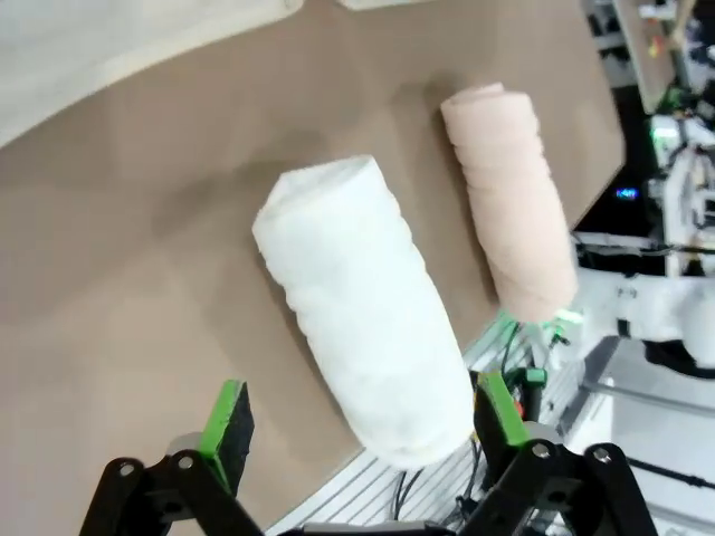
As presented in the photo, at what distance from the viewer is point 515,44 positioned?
405mm

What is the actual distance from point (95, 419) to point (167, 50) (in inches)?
8.87

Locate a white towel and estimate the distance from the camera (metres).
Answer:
(362, 307), 0.222 metres

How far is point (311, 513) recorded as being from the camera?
0.454 metres

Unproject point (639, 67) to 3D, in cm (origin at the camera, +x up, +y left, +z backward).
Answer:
(79.5, -108.6, -113.2)

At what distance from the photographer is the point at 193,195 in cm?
22.5

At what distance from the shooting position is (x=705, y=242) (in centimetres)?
167.9

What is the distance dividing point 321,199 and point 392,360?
102 mm

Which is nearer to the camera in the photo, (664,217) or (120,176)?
(120,176)

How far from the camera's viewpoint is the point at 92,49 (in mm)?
172

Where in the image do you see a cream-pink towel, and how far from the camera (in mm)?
[509, 200], 313 mm

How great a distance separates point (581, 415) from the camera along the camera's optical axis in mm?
878

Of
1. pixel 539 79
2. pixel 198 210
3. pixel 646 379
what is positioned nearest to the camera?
pixel 198 210

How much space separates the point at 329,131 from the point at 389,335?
14.9cm

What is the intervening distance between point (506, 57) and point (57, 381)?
50.8 cm

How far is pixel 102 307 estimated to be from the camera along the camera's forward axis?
19.8 cm

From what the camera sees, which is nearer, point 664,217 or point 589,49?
point 589,49

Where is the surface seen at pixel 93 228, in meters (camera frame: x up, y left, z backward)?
(0.026, 0.147, -0.193)

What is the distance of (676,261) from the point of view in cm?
136.4
